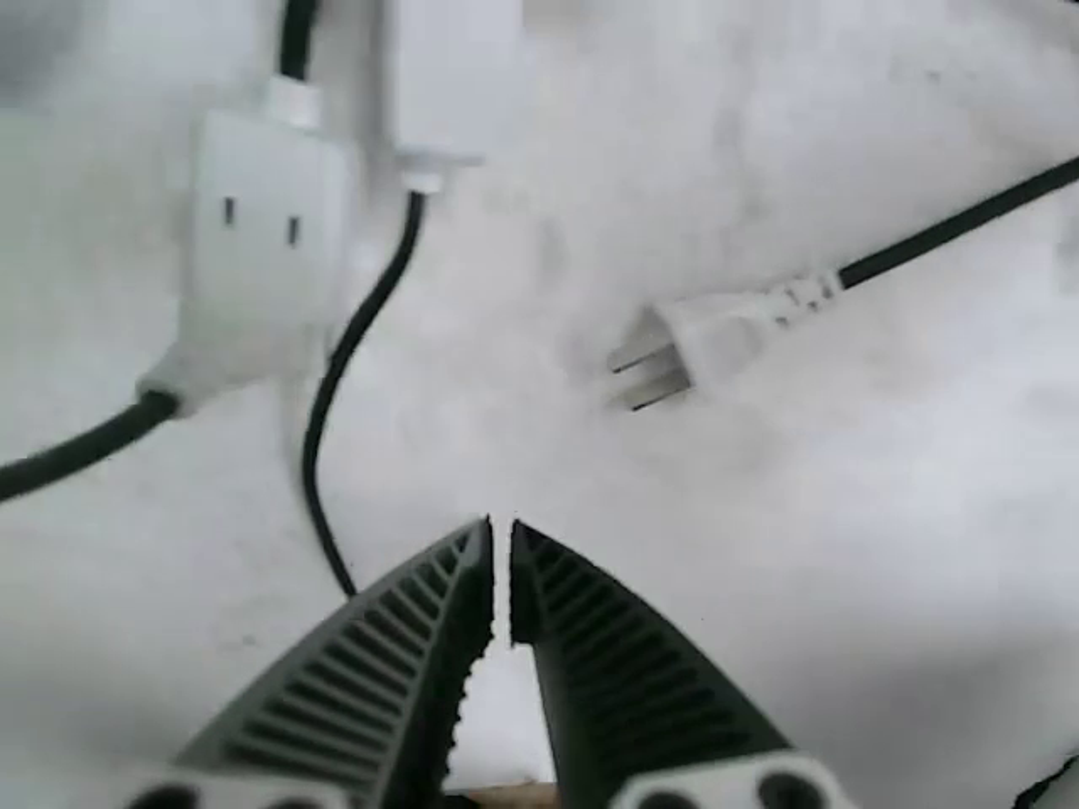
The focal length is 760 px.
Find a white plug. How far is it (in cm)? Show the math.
Position in the image: (275, 184)
Edge pixels: (190, 235), (339, 271)
Apparent size = √((339 − 190)² + (271 − 235)²) = 153 px
Actual size ≈ 2.8 cm
Depth = focal length × actual size ÷ apparent size = 760 × 2.8 ÷ 153 = 13.9 cm
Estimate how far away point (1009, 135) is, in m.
0.152
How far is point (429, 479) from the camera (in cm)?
19.7
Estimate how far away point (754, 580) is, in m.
0.213
